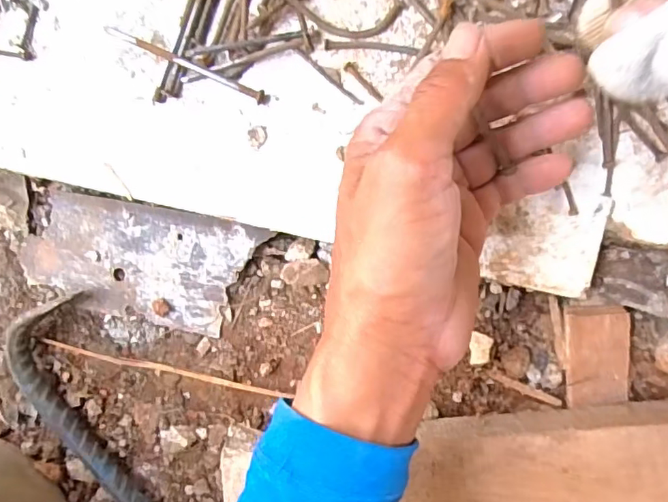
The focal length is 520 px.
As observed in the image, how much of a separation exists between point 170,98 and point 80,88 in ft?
0.178

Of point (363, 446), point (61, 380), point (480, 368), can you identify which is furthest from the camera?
point (61, 380)

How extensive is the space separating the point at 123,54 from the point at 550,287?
27.7cm

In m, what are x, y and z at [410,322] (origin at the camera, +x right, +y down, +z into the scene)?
(0.027, 0.025, 0.184)

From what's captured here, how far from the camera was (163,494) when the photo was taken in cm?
37.9

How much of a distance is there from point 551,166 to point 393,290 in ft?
0.385

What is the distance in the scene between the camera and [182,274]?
0.351 m

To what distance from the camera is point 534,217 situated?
286mm

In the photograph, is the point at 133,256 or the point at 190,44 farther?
the point at 133,256

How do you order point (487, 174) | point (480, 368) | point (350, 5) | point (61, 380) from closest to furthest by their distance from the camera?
point (487, 174) < point (350, 5) < point (480, 368) < point (61, 380)

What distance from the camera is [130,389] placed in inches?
14.63

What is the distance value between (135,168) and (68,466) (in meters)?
0.236

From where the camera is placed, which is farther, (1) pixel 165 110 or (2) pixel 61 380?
(2) pixel 61 380

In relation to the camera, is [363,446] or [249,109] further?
[249,109]

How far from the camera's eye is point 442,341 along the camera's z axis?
197 millimetres

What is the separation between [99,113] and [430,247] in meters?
0.229

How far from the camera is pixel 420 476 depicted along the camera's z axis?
0.303 meters

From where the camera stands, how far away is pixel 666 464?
11.37 inches

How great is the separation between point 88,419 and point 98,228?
0.140m

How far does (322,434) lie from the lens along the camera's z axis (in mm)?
185

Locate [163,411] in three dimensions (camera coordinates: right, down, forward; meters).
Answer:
(-0.120, 0.114, 0.370)

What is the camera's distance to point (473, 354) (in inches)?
13.15

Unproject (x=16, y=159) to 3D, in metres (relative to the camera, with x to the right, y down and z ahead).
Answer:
(-0.193, -0.056, 0.319)
